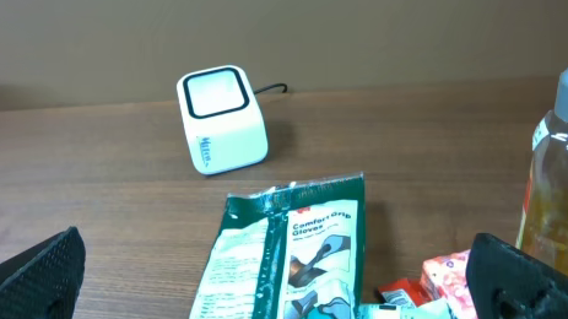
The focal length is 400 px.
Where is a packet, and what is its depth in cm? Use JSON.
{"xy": [281, 280], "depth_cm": 28.5}
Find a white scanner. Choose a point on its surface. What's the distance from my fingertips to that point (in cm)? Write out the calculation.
Where the fingertips would meet: at (275, 251), depth ≈ 9.5 cm
White scanner: at (218, 106), depth ≈ 46.9 cm
Ahead = object depth - fingertip depth = 46.9 - 9.5 = 37.4 cm
Right of the fingertips ≈ -6.7 cm
Down from the fingertips ≈ -3.4 cm
Total distance = sqrt(ahead^2 + right^2 + down^2) = sqrt(37.4^2 + (-6.7)^2 + (-3.4)^2) = 38.1 cm
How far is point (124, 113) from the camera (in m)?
0.663
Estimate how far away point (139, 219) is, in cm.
40.8
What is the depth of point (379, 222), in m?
0.358
